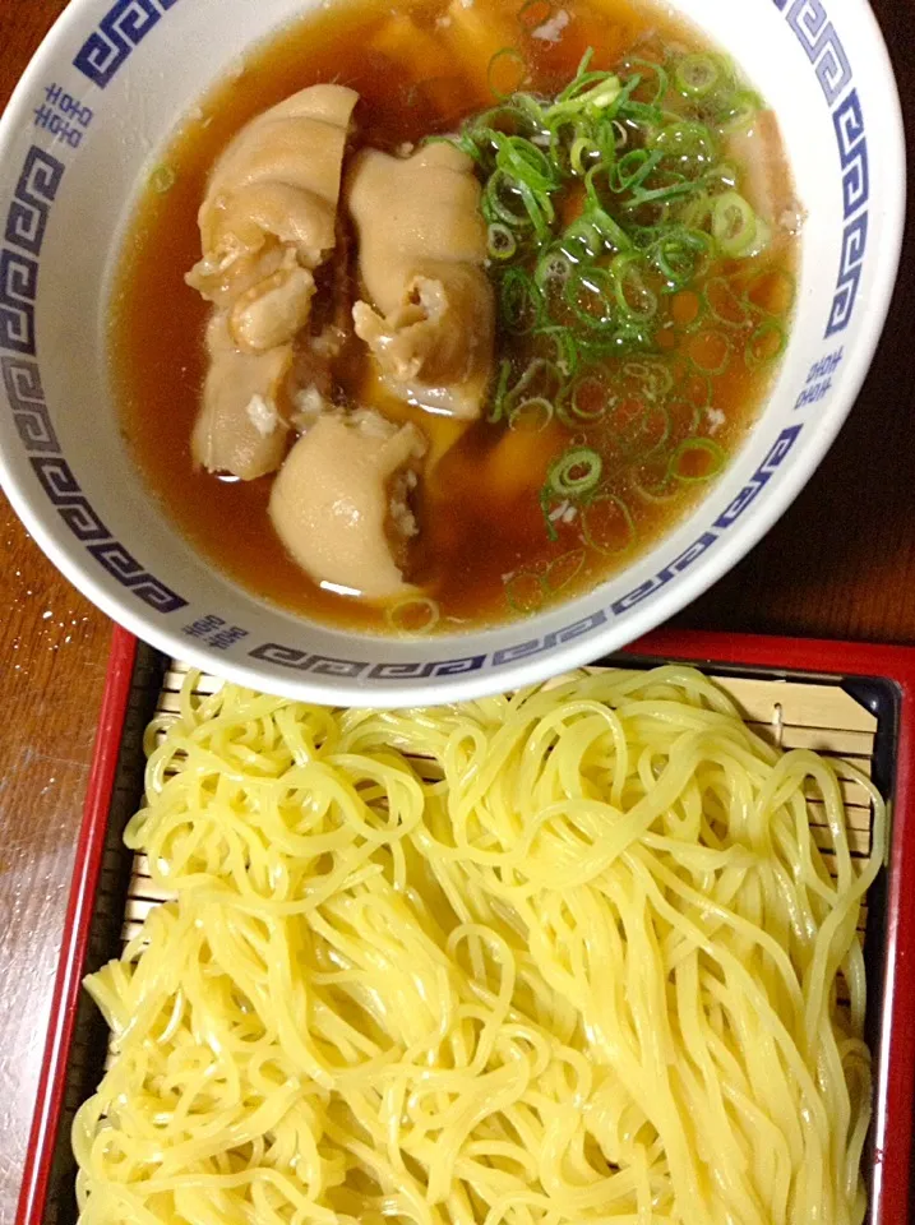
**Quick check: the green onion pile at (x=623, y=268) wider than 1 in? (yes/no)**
Yes.

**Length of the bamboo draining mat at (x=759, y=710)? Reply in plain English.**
It comes to about 6.5 in.

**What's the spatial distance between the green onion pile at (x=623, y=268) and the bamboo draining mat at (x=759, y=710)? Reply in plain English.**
Close to 4.0 in.

